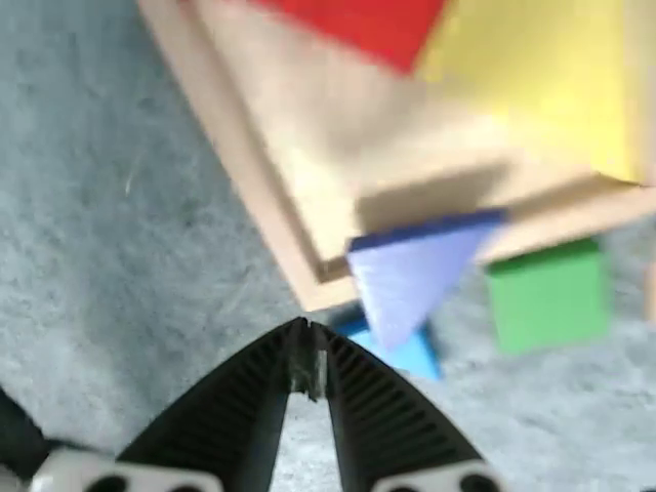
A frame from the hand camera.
Input: the depth at point x=267, y=223? A rough figure will do. Answer in a sentence.
Output: Relative to the camera, point x=267, y=223 sits at a depth of 6 inches.
Input: What's the distance to point x=270, y=391 from the camera position? A rough figure will do. Answer in a sentence.
Output: From where the picture was taken, point x=270, y=391 is about 4 inches away.
Input: How much more depth does the green square near x=542, y=293 have than point x=154, y=474? A rough figure will do. Answer in a sentence.
Output: Along the depth axis, the green square near x=542, y=293 lies beyond point x=154, y=474 by 3 inches.
Input: camera to point x=286, y=175 distance pls
A rough figure will do. Answer in a sentence.
Output: Looking through the camera, point x=286, y=175 is about 6 inches away.
Input: Answer this for the image: the purple triangle near x=416, y=272 closer to the camera than point x=180, y=306? Answer yes or no.
Output: Yes
Input: what depth is point x=637, y=310 at
A rough figure will do. Answer in a sentence.
Output: Measured from the camera, point x=637, y=310 is 6 inches away.
Input: Is point x=136, y=159 less than 11 inches from the camera? Answer yes or no.
Output: Yes
